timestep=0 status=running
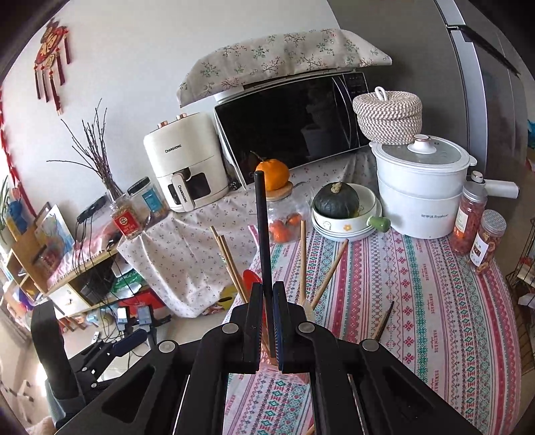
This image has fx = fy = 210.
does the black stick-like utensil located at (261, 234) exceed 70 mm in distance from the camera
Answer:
Yes.
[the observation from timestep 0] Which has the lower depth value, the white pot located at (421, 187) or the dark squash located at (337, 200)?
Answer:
Going with the white pot.
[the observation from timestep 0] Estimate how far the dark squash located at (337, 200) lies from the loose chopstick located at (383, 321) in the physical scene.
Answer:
My estimate is 253 mm.
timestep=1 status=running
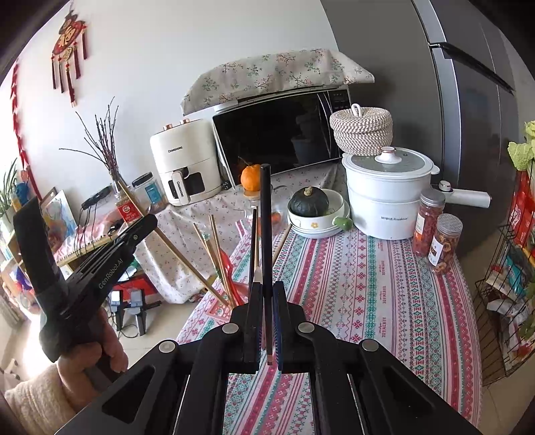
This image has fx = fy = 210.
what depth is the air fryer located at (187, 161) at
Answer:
Maybe 621 mm.
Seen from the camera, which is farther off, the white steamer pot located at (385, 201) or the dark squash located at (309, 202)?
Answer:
The dark squash is further away.
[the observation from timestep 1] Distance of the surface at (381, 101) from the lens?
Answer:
Roughly 558 mm from the viewpoint.
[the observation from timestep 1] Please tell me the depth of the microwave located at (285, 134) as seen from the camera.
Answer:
Depth: 582 mm.
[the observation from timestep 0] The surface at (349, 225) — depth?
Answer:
I'd say 394 mm.
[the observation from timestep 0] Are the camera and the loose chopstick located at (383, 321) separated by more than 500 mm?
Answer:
No.
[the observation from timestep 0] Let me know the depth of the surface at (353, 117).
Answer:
It's about 494 mm away.
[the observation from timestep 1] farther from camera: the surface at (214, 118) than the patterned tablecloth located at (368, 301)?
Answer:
Yes.
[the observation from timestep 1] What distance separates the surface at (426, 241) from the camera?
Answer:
It's about 343 mm away.
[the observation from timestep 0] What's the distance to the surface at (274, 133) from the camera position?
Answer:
Roughly 496 mm from the viewpoint.
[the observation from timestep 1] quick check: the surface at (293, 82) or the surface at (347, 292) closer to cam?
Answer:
The surface at (347, 292) is nearer the lens.
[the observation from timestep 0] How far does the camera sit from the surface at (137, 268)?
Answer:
Depth: 670 mm.
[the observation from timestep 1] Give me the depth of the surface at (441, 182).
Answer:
365 mm, roughly.
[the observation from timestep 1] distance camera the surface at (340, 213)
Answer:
477 mm.
